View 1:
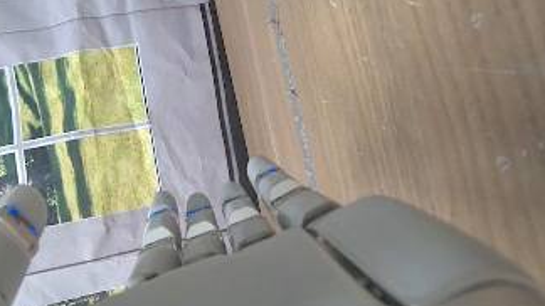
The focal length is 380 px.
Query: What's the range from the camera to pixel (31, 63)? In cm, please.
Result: ~49.8 cm.
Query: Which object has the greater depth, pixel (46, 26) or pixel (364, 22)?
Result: Pixel (46, 26).
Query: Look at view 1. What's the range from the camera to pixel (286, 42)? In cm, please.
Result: ~32.2 cm.
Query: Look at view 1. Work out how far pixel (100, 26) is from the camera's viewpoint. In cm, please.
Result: ~53.3 cm.
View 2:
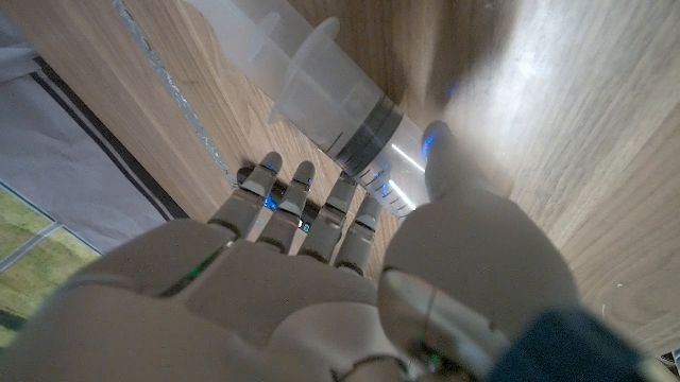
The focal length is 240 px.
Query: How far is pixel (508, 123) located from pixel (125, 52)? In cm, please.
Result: ~33.7 cm.
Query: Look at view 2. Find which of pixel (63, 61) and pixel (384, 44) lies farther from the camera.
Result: Pixel (63, 61).
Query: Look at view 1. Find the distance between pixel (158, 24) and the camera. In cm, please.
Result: ~56.3 cm.
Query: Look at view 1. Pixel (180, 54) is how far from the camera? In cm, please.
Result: ~56.8 cm.
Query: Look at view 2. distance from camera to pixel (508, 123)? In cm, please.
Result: ~13.0 cm.
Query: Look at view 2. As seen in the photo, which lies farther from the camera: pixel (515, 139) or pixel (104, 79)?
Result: Pixel (104, 79).
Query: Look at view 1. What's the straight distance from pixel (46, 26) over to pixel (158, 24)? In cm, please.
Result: ~16.9 cm.
